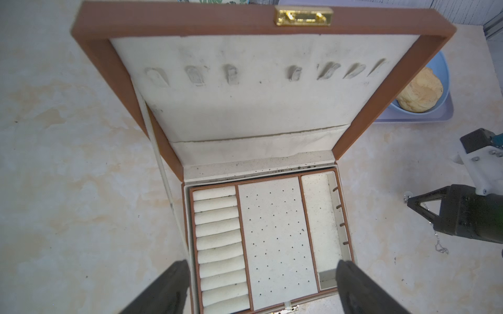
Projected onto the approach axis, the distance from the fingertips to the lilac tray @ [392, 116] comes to 0.301 m.
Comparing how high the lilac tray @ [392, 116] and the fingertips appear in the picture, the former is higher.
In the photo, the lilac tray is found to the right of the gripper.
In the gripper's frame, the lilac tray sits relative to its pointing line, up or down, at 0.012 m up.
